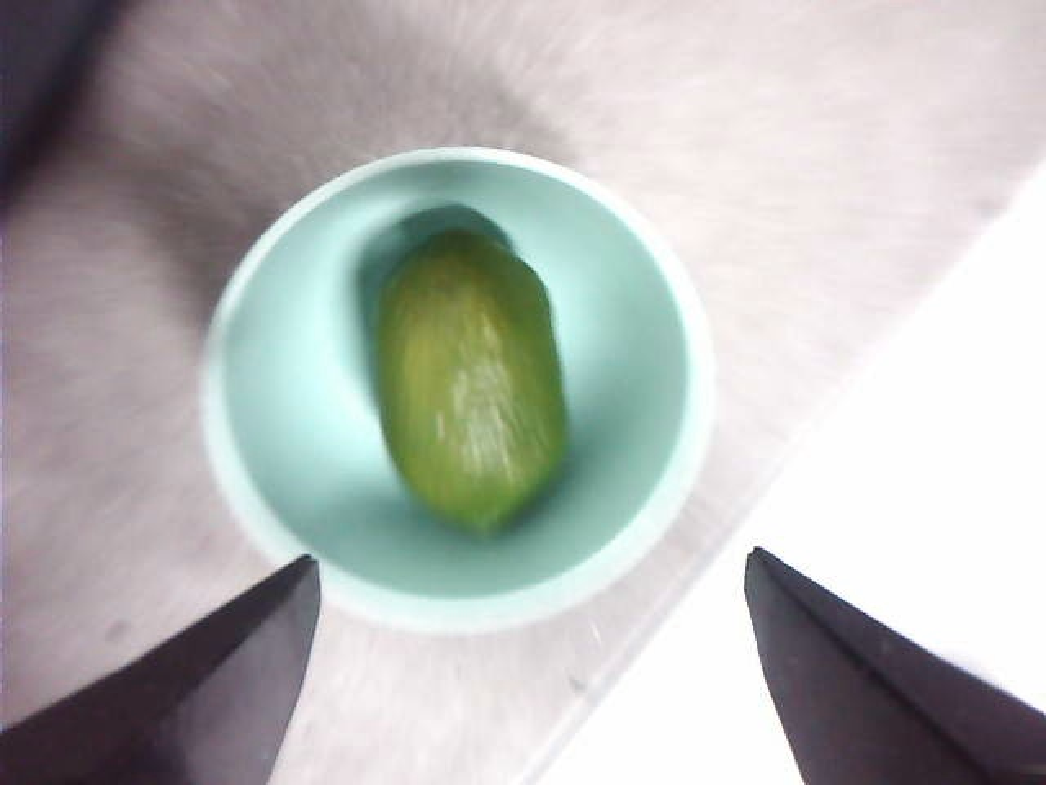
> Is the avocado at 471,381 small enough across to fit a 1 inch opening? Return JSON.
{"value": false}
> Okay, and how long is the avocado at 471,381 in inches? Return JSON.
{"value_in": 3.3}
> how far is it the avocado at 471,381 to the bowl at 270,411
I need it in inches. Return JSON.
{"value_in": 2.2}
